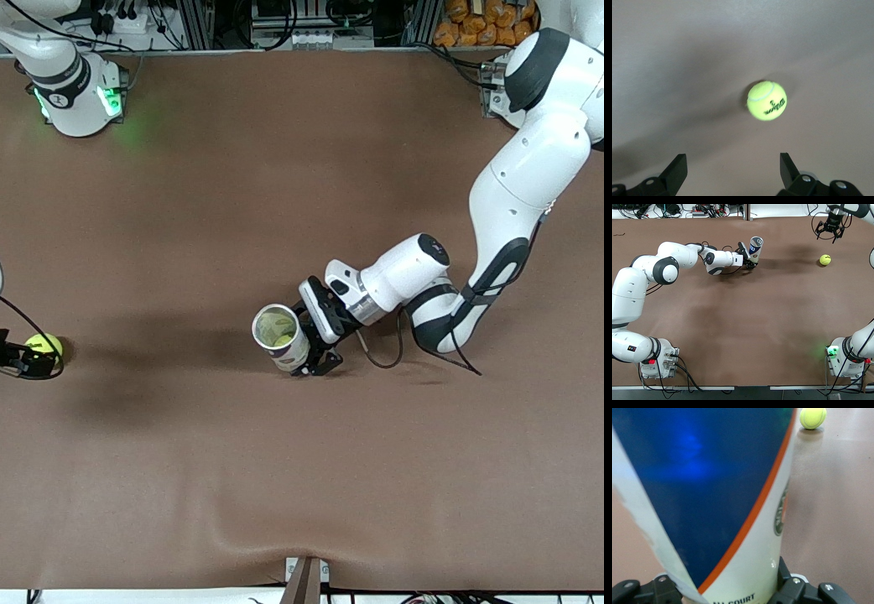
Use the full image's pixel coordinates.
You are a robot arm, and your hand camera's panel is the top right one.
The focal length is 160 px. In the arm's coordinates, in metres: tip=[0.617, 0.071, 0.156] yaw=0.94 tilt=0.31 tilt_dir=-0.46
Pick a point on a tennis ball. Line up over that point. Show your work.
Tennis ball: at (767, 100)
Spot straight below the gripper: (732, 96)
Error right in the picture ≈ 0.054 m
Error up in the picture ≈ 0.016 m (measured in the arm's xy plane; from this camera angle, the point appears below the landing spot)
Picture right, in the arm's axes = (cos(yaw), sin(yaw)) = (cos(0.94), sin(0.94)) = (0.590, 0.808)
Picture up, in the arm's axes = (-sin(yaw), cos(yaw)) = (-0.808, 0.590)
Move = error right × picture right + error up × picture up = 0.054 × (0.590, 0.808) + 0.016 × (-0.808, 0.590) = (0.019, 0.053) m
Goal = tip + move = (0.617, 0.071) + (0.019, 0.053) = (0.636, 0.124) m
Distance to move = √(0.019² + 0.053²) = 0.056 m
Already lined up (within 0.02 m)? 0.056 ≥ 0.02, so no
